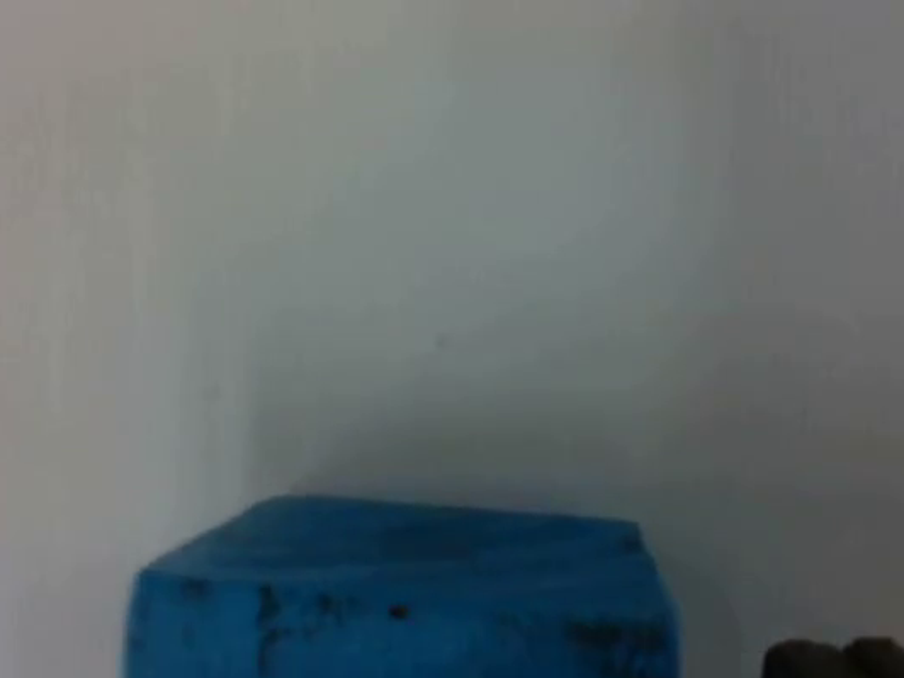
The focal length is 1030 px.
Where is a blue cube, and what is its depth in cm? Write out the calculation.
Location: (337, 655)
Endpoints: (126, 656), (677, 656)
Size in pixels = 677 - 126 = 551 px
Physical size: about 4.9 cm
Depth = focal length * physical size / size in pixels = 1030 * 4.9 / 551 = 9.2 cm
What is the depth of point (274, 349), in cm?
14.4
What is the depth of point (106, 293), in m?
0.15
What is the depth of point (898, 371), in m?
0.13
